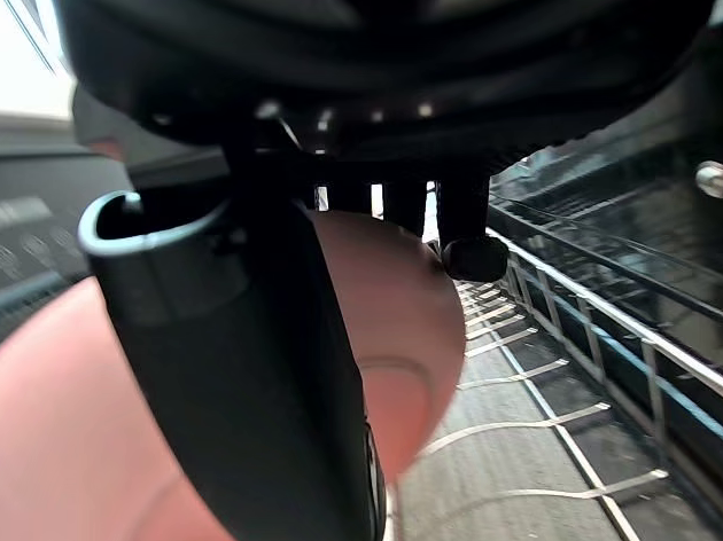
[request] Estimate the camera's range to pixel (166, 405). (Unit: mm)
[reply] ~55 mm.
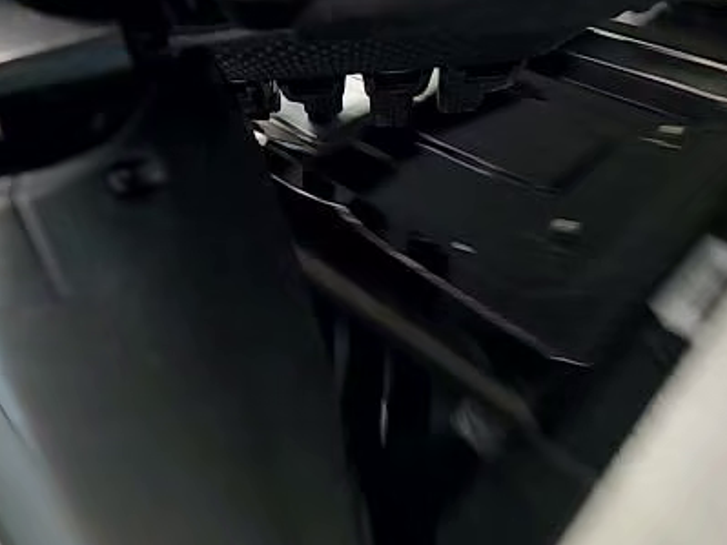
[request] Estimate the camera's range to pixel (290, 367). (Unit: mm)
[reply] ~72 mm.
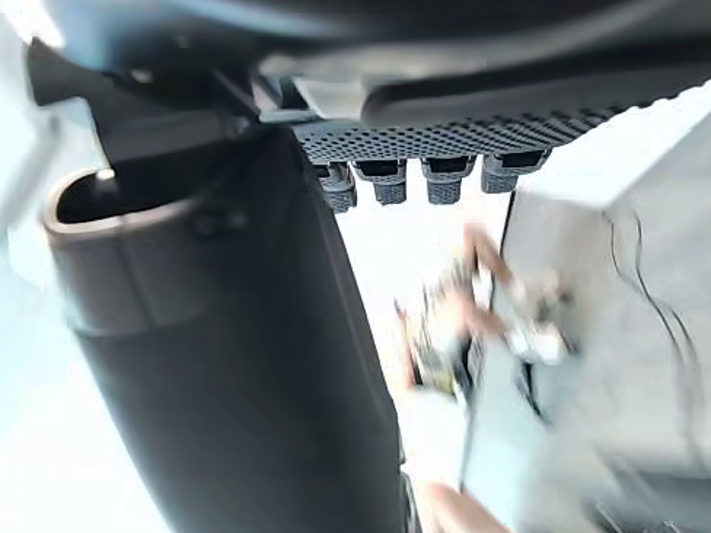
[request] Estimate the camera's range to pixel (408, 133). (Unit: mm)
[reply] ~76 mm.
